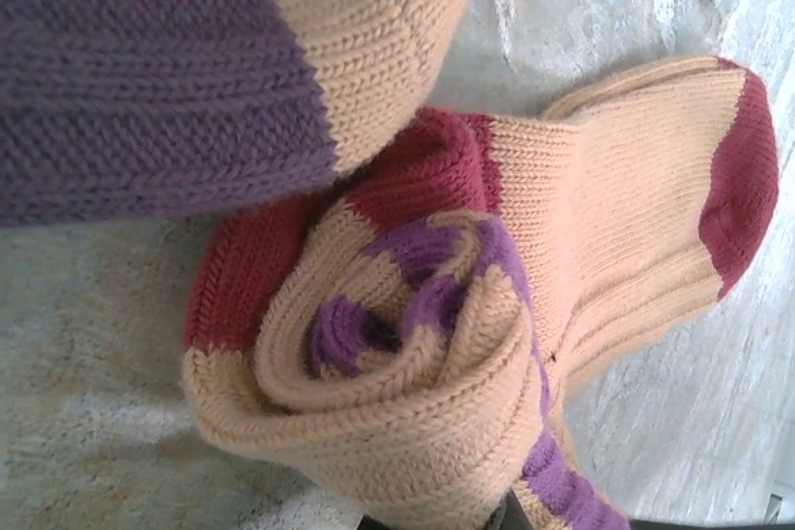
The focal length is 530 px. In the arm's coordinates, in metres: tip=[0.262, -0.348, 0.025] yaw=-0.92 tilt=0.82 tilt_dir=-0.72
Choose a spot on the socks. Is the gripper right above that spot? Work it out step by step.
Socks: at (408, 370)
Going straight down, the gripper lands at: (373, 447)
Offset right in the image ≈ -0.020 m (measured in the arm's xy plane; from this camera angle, the point appears right of the landing spot)
Offset up in the image ≈ 0.035 m
Image right, in the arm's axes = (cos(yaw), sin(yaw)) = (cos(-0.92), sin(-0.92)) = (0.606, -0.796)
Image up, in the arm's axes = (-sin(yaw), cos(yaw)) = (0.796, 0.606)
Move = offset right × image right + offset up × image up = -0.020 × (0.606, -0.796) + 0.035 × (0.796, 0.606) = (0.016, 0.037) m
New position = tip + move = (0.262, -0.348) + (0.016, 0.037) = (0.278, -0.311) m
Length of the move = √(0.016² + 0.037²) = 0.040 m
Lined up (within 0.02 m)? 0.040 ≥ 0.02, so no
